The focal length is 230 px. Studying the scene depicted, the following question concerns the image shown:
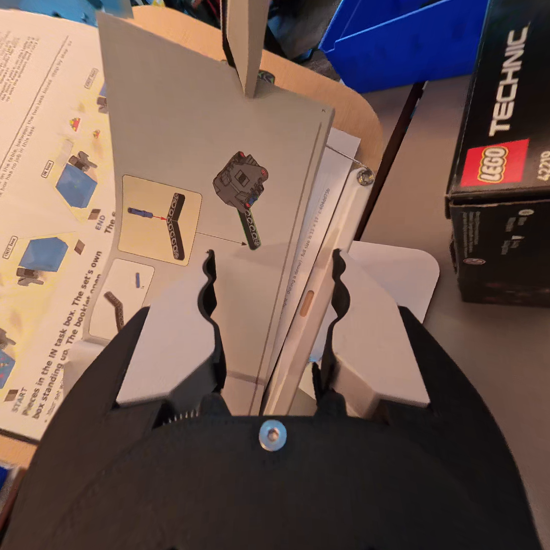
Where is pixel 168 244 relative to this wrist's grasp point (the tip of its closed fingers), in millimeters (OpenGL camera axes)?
(-74, 6, -7)

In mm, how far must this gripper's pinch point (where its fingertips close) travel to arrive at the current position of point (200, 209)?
60

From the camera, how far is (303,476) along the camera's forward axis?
4.3 cm

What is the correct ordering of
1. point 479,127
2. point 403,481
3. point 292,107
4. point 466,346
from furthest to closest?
point 466,346
point 292,107
point 479,127
point 403,481

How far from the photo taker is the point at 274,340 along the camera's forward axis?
154 mm

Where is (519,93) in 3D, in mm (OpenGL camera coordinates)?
(110, 81, -104)

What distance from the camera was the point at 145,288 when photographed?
155 mm

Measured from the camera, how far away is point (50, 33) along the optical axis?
17.2cm

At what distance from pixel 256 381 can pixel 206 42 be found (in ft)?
0.83

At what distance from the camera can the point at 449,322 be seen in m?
0.25

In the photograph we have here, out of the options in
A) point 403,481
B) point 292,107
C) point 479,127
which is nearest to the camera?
point 403,481

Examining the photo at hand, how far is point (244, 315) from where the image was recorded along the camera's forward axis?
6.13 inches

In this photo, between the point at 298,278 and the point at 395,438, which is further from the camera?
the point at 298,278

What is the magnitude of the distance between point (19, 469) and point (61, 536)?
1961 millimetres

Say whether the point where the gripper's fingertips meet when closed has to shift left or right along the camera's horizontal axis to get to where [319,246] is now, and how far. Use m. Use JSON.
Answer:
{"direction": "right", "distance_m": 0.031}

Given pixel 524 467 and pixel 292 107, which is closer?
pixel 292 107

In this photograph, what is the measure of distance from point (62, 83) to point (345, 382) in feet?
0.87

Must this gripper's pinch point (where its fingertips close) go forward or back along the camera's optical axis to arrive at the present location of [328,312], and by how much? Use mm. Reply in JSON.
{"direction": "forward", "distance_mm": 174}

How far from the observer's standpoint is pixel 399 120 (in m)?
0.36

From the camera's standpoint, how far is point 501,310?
0.742 feet

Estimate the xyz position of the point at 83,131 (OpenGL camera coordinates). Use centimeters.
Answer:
(-13.7, 10.3, -16.5)

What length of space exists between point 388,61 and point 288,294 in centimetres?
40.7

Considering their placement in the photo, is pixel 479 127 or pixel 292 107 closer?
pixel 479 127

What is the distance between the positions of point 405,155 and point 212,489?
1.353 ft

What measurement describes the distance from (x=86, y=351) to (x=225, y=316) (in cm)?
9.3

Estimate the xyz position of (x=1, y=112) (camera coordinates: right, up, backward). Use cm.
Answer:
(-19.9, 11.8, -16.8)

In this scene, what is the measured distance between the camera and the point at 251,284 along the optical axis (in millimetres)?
158
